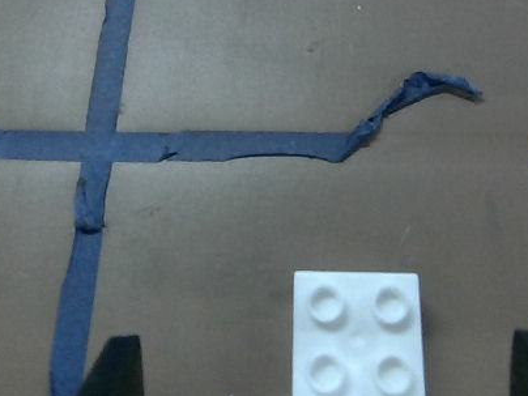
### Move the jaws to point at the block at 360,339: how far each way, in millimetres?
That's 8 mm right and 8 mm up.

